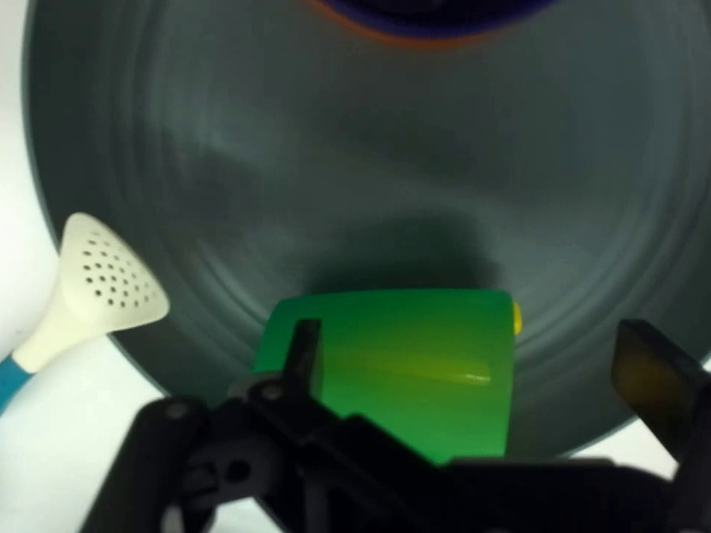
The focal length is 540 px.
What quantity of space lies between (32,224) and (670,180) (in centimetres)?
25.0

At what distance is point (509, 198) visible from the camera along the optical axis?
8.33 inches

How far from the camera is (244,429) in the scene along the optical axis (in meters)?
0.112

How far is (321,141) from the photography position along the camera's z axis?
20.6 centimetres

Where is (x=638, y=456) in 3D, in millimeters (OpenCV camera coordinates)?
(131, 88, 251)

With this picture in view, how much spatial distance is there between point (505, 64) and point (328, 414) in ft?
0.489

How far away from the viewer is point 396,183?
211 mm

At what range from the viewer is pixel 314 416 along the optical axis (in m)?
0.105

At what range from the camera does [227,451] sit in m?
0.112

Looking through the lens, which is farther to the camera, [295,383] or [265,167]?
[265,167]

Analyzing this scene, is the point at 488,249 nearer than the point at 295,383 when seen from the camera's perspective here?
No

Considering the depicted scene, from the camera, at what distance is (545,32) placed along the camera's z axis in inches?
7.53

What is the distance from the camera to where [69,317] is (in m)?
0.188

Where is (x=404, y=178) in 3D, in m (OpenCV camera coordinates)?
(0.019, -0.034, 0.210)

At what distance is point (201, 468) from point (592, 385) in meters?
0.177

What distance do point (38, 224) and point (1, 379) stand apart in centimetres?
6.2

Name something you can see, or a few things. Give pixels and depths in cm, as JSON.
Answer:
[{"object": "plate", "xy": [366, 149], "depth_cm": 20.6}, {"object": "green cup", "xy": [395, 354], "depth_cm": 17.1}]
